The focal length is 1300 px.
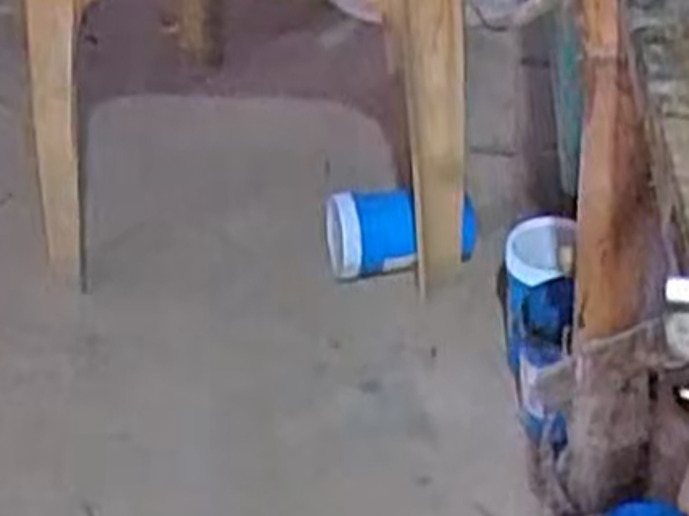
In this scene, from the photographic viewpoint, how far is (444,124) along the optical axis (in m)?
1.27

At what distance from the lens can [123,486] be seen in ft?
3.87

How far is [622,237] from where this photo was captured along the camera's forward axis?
91.8 centimetres

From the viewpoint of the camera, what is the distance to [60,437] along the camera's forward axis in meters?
1.23

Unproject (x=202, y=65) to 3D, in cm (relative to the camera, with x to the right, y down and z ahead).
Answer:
(-17.4, -24.4, 165.4)

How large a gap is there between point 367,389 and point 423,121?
0.865ft

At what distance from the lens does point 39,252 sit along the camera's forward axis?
4.582 feet

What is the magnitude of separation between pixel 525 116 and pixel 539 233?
19.89 inches

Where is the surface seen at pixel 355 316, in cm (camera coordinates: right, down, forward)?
(1.4, 5.7, 131.0)

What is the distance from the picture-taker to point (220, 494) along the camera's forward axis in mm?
1172

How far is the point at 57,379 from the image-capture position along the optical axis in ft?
4.18

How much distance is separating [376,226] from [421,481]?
0.29m

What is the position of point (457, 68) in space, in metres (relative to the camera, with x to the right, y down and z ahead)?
(0.108, -0.181, 1.225)

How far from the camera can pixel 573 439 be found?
3.620ft

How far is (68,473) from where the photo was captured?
3.937ft
